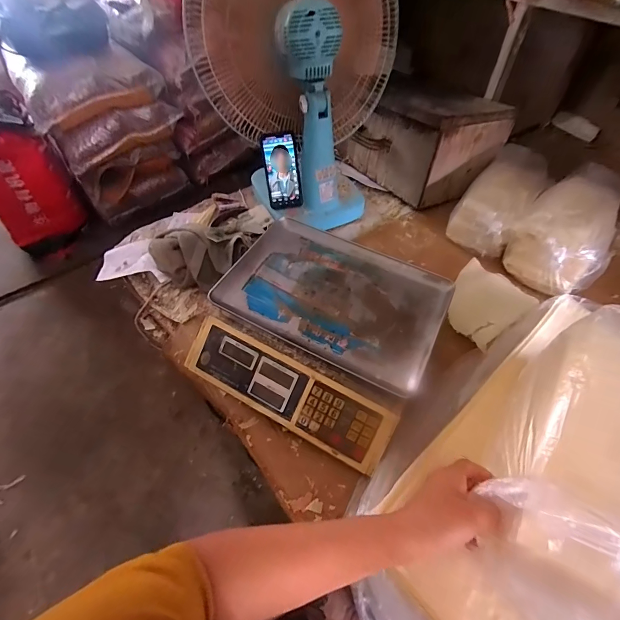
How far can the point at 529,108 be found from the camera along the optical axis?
111.8cm

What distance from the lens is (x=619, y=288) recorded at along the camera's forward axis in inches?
27.56

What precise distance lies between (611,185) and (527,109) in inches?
23.01

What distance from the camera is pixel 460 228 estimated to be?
2.495 ft

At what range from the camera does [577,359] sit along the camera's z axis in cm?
36.9

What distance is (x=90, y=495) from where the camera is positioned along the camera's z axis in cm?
91.1

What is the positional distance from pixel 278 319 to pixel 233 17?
0.57 metres

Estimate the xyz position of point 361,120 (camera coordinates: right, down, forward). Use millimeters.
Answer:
(121, -442, 818)

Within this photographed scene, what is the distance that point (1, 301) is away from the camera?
132.5 centimetres

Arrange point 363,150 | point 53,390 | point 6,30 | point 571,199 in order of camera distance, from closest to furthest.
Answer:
point 571,199
point 363,150
point 53,390
point 6,30

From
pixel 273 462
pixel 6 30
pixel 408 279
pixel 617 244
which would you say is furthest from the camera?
pixel 6 30

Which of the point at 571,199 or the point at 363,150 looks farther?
the point at 363,150

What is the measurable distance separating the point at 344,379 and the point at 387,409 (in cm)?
7.2

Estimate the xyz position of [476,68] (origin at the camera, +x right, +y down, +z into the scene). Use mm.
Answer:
(554, -806, 1166)

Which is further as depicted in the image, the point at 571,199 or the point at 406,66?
the point at 406,66

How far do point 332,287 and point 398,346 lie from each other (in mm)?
145

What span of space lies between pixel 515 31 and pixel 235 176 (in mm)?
1354

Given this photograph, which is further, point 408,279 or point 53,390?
point 53,390

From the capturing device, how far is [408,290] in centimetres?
57.5

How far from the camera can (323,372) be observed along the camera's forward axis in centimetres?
50.7

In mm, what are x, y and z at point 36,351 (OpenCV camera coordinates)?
(-925, 139, 1183)

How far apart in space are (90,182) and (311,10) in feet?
3.77

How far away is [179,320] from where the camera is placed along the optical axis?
0.68m
